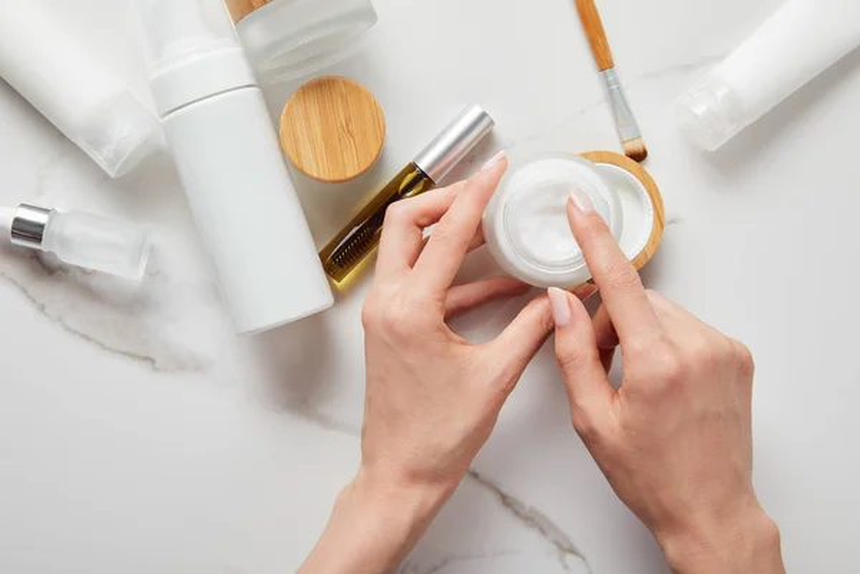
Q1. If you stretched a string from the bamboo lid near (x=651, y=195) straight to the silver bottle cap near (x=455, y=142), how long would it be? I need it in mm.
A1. 89 millimeters

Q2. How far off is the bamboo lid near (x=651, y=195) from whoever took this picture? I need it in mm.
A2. 507 millimeters

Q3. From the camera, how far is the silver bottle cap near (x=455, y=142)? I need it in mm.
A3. 511 millimeters

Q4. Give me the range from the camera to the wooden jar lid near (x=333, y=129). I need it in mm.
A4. 504 millimeters

